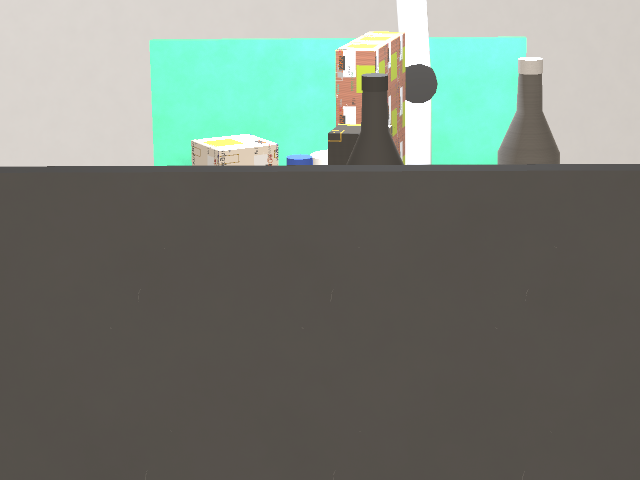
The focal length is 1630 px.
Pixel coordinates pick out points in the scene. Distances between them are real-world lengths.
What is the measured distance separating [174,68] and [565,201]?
183.1 centimetres

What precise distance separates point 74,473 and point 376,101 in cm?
85.8

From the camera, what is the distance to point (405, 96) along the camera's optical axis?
2407mm

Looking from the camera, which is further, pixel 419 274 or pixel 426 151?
pixel 426 151

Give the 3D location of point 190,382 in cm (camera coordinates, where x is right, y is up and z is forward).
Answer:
(-8.3, -9.2, 105.0)

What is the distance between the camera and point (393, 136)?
2337 mm

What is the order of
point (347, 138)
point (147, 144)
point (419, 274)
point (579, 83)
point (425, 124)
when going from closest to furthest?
point (419, 274) < point (347, 138) < point (425, 124) < point (147, 144) < point (579, 83)

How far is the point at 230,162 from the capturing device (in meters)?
1.894

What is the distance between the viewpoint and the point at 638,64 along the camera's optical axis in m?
6.070

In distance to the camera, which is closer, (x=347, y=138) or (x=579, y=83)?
(x=347, y=138)

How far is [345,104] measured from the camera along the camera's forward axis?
2218 millimetres

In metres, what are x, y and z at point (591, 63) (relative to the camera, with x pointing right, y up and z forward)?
(1.003, 0.652, 6.017)

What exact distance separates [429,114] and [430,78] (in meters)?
0.061

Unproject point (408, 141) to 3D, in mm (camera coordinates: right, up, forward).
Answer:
(135, 150, 2480)

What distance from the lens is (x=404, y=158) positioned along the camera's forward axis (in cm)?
242.3

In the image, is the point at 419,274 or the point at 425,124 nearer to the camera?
the point at 419,274

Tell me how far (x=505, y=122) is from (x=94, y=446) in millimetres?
1809

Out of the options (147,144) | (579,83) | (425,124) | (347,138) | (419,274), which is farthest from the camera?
(579,83)

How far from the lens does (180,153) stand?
281.4 centimetres

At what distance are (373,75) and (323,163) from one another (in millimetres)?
616

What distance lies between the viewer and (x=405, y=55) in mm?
2392

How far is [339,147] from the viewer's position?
6.926 feet

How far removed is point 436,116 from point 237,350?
1.778 meters
